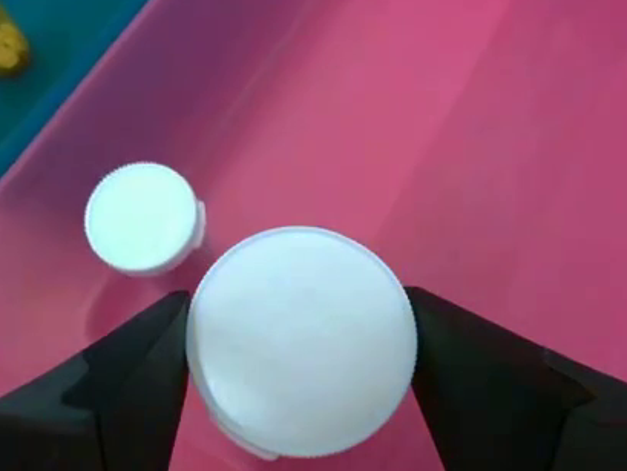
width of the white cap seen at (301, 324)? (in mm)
roughly 43 millimetres
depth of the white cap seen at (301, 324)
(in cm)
Close to 9.5 centimetres.
